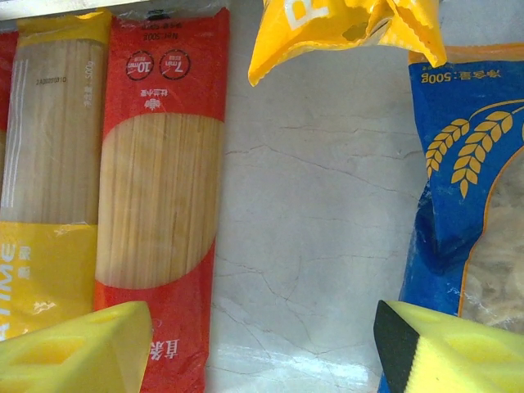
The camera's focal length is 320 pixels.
The arm nudges the yellow pack located at (x=295, y=26) directly toward the red spaghetti pack located at (x=164, y=115). In which image direction does the yellow pack located at (x=295, y=26) move, left or right?
left
If this photo were printed on thin paper, held up to a light and viewed from the back, on which side would the red spaghetti pack located at (x=164, y=115) be: right or left?
right
If the red spaghetti pack located at (x=164, y=115) were moved to exactly where the yellow pack located at (x=295, y=26) is, would it look bigger in the photo?
yes
